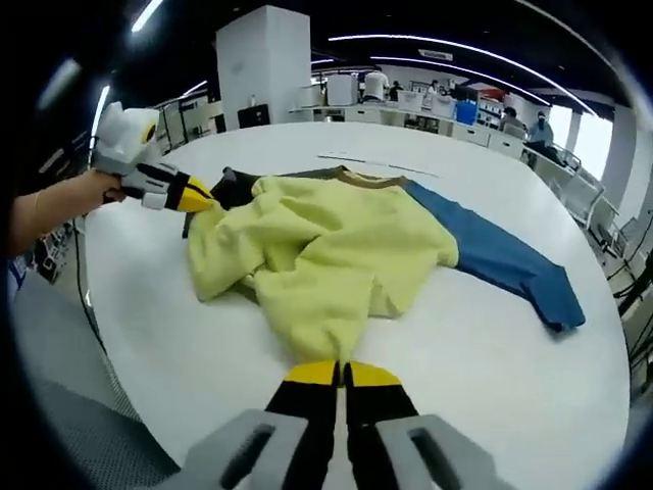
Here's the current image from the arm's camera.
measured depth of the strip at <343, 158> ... 18.4 inches
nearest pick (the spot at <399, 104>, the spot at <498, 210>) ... the spot at <498, 210>
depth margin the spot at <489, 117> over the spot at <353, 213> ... 128.5 inches
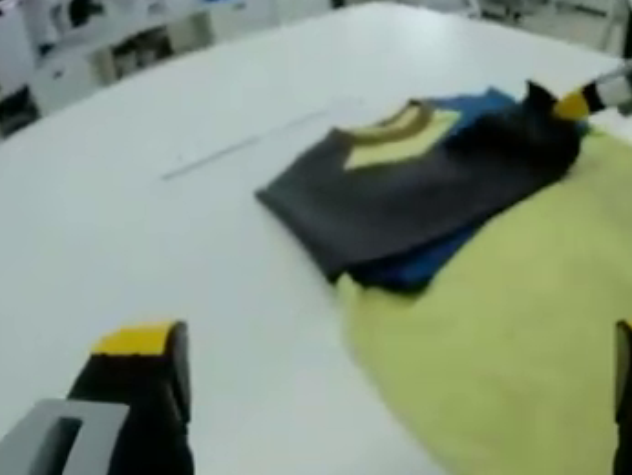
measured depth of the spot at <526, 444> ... 6.4 inches
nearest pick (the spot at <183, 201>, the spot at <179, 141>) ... the spot at <183, 201>
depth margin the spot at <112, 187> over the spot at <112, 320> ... 6.5 inches
